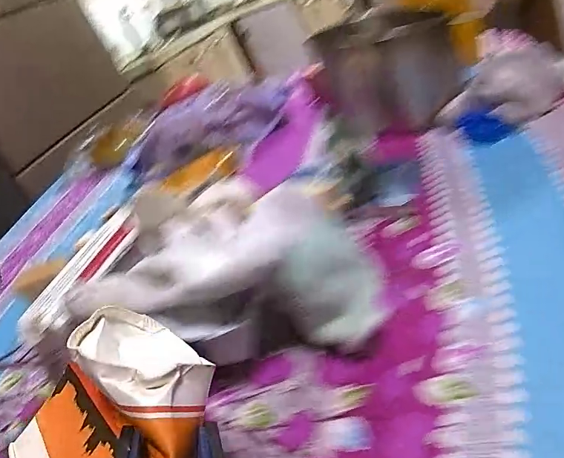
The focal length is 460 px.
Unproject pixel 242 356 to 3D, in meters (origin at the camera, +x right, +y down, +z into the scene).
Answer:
(-0.017, 0.057, 0.198)

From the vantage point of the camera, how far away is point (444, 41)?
343mm

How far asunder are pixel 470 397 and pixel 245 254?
11.2cm

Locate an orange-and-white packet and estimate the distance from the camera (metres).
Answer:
[137,387], 0.116 metres

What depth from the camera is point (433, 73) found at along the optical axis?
0.349 m

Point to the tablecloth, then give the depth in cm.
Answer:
(542, 410), 15.0 cm

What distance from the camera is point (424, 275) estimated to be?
237 millimetres

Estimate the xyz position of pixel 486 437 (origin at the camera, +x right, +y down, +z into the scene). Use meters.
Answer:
(0.083, 0.073, 0.150)

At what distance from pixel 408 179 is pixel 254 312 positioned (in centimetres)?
15.8

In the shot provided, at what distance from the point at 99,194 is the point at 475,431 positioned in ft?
1.697

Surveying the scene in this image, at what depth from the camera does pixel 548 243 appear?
225mm

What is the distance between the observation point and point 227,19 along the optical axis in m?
2.738

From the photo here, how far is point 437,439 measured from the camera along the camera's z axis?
15.7cm

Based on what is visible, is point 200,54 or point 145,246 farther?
point 200,54

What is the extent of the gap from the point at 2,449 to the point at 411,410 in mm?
238

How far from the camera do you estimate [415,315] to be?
216 millimetres

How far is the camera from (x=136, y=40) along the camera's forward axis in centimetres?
252.1

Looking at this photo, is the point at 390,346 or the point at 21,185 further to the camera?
the point at 21,185

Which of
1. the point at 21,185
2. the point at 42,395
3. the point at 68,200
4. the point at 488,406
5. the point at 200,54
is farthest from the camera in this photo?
the point at 200,54
